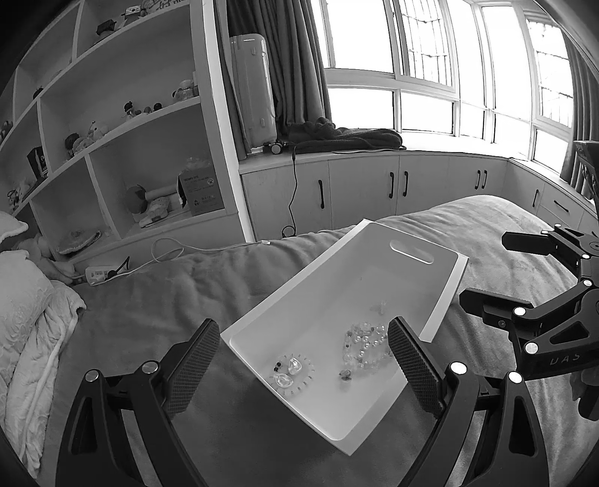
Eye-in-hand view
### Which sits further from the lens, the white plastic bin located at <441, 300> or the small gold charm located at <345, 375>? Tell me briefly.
The small gold charm, I'd say.

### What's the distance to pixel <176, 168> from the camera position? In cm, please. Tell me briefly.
It's 57.9 centimetres away.

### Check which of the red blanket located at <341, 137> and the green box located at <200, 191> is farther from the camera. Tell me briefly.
I think the red blanket.

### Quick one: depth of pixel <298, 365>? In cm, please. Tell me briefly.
Roughly 28.9 centimetres.

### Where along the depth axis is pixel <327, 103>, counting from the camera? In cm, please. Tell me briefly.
About 111.9 centimetres from the camera.

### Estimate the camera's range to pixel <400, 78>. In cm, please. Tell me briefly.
Its depth is about 114.7 centimetres.

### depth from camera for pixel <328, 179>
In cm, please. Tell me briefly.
That's 91.1 centimetres.

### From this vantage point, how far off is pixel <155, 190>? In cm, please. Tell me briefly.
The camera is 55.0 centimetres from pixel <155, 190>.

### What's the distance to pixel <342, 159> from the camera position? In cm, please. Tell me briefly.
About 87.1 centimetres from the camera.

